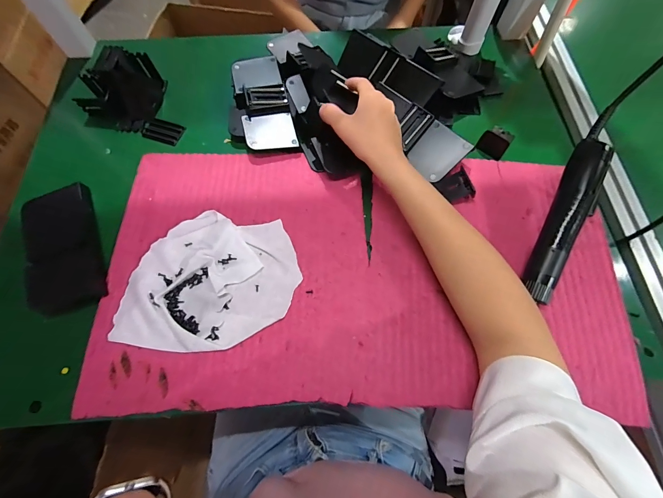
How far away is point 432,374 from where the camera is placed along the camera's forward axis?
0.34 metres

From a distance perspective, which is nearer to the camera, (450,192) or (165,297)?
(165,297)

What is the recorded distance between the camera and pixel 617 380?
0.33 metres

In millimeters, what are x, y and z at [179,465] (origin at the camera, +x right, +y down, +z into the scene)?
(-380, 540, 765)

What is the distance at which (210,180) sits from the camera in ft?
1.39

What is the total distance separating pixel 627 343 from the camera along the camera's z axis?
0.34 m

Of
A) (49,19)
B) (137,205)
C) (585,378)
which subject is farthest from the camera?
(49,19)

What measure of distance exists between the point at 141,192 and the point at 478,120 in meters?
0.51

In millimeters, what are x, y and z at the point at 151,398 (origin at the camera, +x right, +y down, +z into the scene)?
(-189, 157, 322)

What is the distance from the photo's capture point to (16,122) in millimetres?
1139

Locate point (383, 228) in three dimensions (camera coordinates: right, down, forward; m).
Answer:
(0.068, -0.027, 0.397)

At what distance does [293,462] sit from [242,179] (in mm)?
392

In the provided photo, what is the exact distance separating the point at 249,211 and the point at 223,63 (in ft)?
0.77

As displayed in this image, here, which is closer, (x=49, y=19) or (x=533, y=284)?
(x=533, y=284)

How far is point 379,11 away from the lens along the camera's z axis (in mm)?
789

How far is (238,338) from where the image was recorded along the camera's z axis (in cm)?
34.3

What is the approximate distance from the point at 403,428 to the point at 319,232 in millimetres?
365

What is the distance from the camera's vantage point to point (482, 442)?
21.8 centimetres

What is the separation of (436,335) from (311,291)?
0.15 meters

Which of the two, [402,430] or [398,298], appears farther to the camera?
[402,430]

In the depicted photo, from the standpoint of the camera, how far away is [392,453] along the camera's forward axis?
0.43 meters

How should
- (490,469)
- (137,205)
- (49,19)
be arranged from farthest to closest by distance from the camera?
(49,19)
(137,205)
(490,469)

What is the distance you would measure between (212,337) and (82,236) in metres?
0.22
